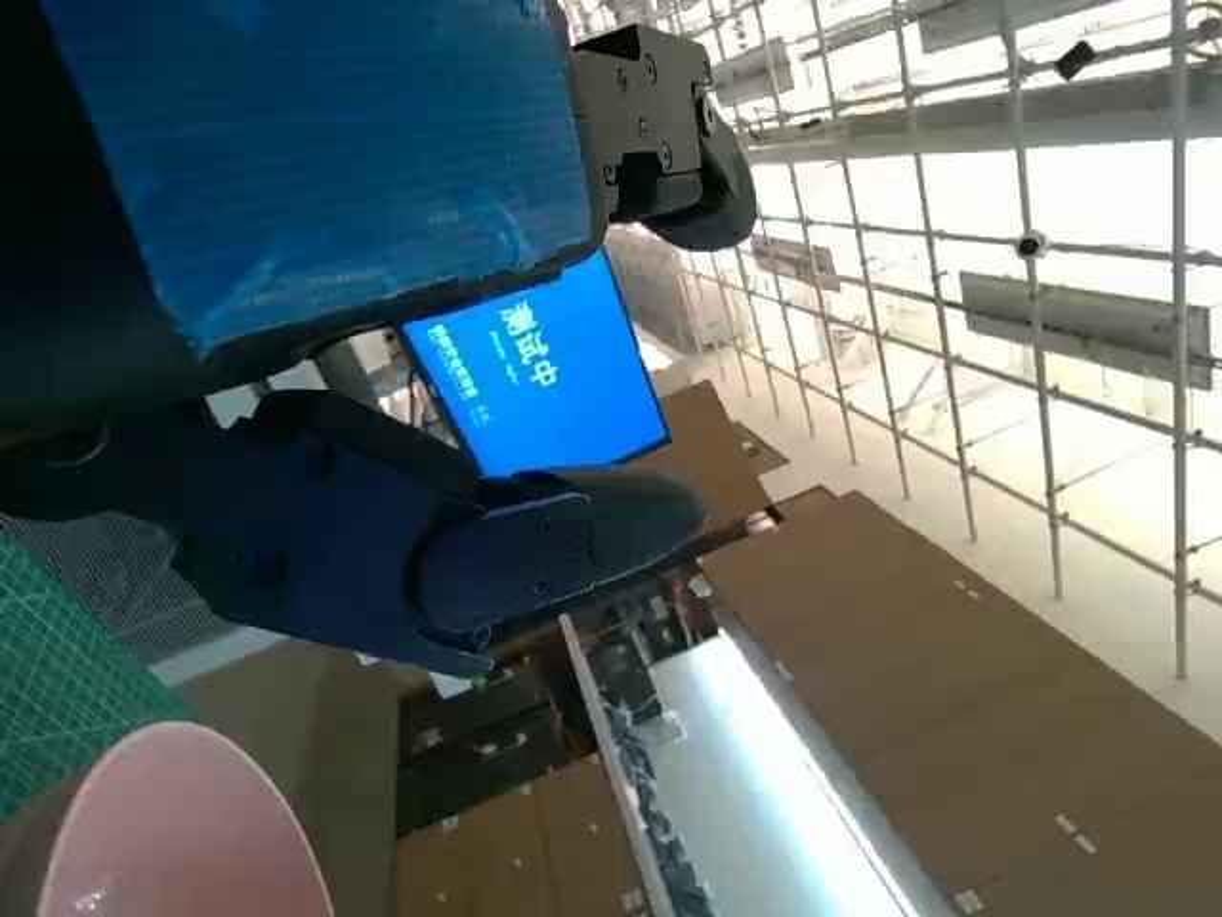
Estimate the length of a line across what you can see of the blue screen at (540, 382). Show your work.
True size ≈ 34.9 cm
Opposite edges: (452, 417), (637, 345)
Size in the image = √((637 − 452)² + (417 − 345)²) = 199 px
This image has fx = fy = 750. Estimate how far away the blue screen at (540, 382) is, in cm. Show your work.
Depth = focal length × true size ÷ size in the image = 750 × 34.9 ÷ 199 = 131.5 cm
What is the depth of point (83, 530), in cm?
122.5
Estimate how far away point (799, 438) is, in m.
5.239
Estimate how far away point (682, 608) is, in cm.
385.2
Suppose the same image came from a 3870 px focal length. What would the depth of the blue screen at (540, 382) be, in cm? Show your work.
Depth = focal length × true size ÷ size in the image = 3870 × 34.9 ÷ 199 = 678.7 cm
